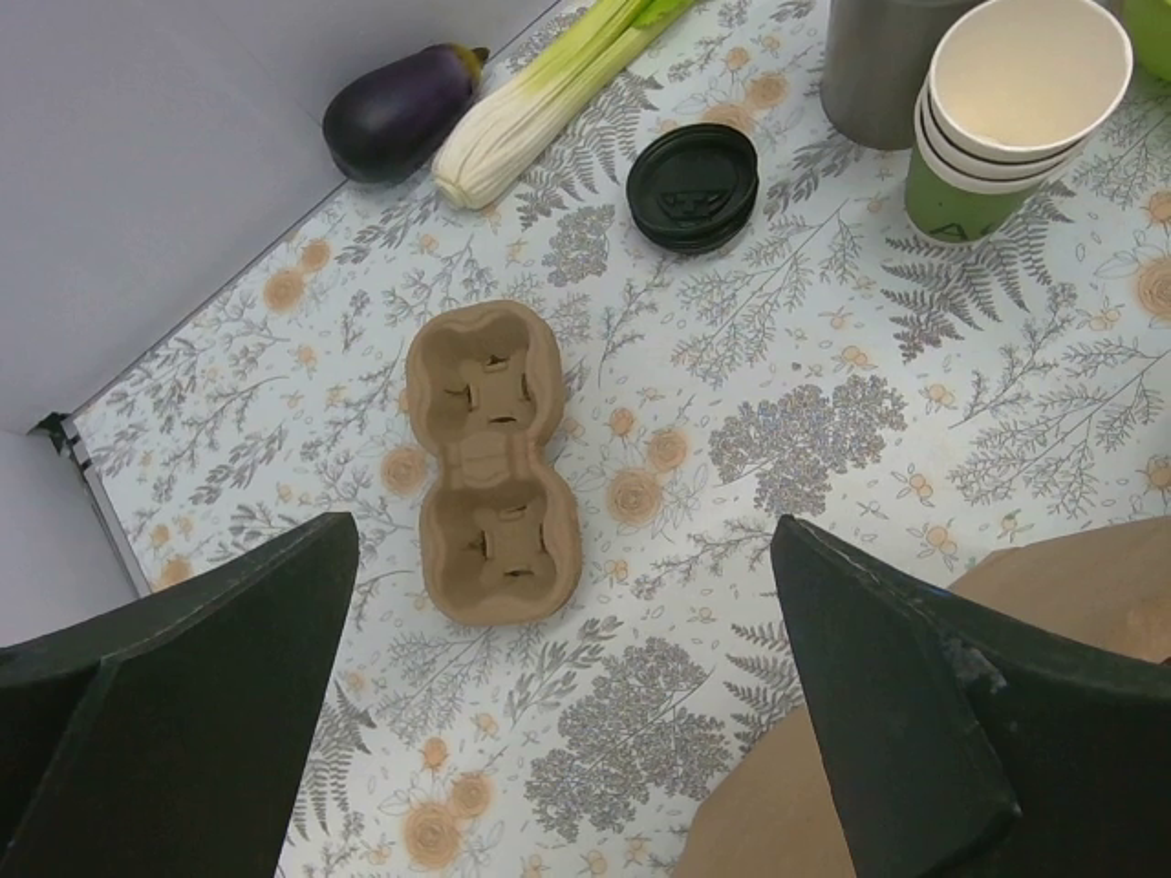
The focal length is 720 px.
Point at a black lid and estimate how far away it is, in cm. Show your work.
Pixel: (692, 183)
Endpoints: (626, 189), (756, 189)
Span in the image = 756 - 626 = 130 px
Real span ≈ 9.2 cm
Depth = focal length · real span / span in the image = 720 · 9.2 / 130 = 51.0 cm
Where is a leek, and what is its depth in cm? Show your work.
Pixel: (502, 136)
Endpoints: (532, 61), (580, 109)
Span in the image = √((580 - 532)² + (109 - 61)²) = 68 px
Real span ≈ 5.1 cm
Depth = focal length · real span / span in the image = 720 · 5.1 / 68 = 54.0 cm
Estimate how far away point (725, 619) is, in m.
0.48
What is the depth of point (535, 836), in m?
0.49
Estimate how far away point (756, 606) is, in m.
0.48
